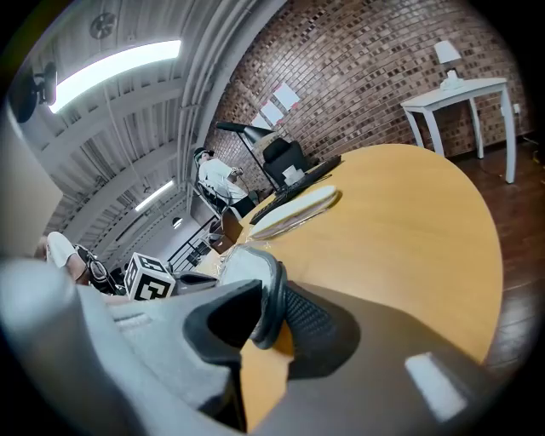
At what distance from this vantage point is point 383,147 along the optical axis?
0.965 feet

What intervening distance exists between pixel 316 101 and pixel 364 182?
4.924ft

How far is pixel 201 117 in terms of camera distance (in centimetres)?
200.3

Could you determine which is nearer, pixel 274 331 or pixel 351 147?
pixel 274 331

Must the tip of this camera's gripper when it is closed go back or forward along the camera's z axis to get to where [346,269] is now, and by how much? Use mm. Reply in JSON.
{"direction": "forward", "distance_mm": 21}

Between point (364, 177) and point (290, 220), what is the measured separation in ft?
0.653

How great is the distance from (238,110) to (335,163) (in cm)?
202.1

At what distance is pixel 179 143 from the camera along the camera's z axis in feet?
6.847

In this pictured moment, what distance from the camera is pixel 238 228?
1.999 feet

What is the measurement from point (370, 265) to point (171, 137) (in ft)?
12.255

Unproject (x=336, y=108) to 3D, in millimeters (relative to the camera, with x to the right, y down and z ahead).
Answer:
(666, -1156, 1041)

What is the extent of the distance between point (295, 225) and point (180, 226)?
5.238 m

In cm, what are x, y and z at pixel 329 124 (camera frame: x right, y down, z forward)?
(63.1, -104.5, 119.9)

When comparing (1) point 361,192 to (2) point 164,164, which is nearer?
(1) point 361,192

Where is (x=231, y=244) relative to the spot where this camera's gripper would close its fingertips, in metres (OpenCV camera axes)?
(-0.171, 0.061, 0.405)

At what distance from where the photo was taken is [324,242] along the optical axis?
18.8 cm

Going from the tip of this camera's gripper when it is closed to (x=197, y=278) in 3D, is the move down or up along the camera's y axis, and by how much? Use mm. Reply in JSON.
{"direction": "down", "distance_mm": 97}

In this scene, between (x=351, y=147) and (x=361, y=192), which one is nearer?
(x=361, y=192)

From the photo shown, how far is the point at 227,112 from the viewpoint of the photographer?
171.1 cm

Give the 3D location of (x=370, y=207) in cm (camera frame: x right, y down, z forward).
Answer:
(15.1, -1.6, 17.4)

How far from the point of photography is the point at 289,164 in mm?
1433

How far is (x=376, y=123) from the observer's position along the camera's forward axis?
3.023 ft

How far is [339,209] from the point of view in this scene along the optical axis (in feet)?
0.744

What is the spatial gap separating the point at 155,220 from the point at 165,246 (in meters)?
0.982

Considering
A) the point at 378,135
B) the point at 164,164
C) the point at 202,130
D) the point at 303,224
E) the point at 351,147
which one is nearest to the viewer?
the point at 303,224

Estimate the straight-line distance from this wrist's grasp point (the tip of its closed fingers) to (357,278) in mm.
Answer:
92

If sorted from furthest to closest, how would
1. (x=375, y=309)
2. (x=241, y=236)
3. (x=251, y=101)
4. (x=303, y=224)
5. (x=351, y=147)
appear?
(x=251, y=101)
(x=351, y=147)
(x=241, y=236)
(x=303, y=224)
(x=375, y=309)
